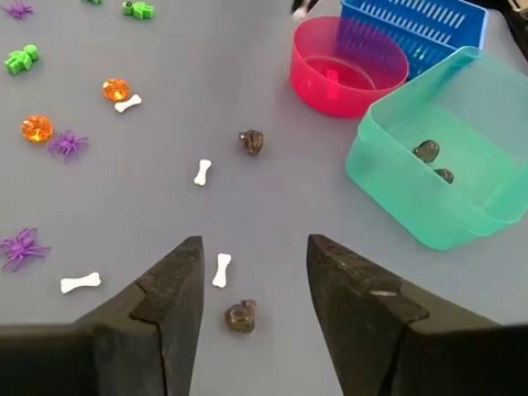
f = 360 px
left or right: which way does the teal bin at [471, 106] go to reach the pink bowl at [349, 66]?
Answer:
Left.
In the camera frame, which vertical direction should the end effector take to move away from the teal bin at [471, 106]: up or down?
Answer:
Down.
gripper goes 70 centimeters forward, fingertips past the pink bowl at [349, 66]? True or false?
Answer:
True.
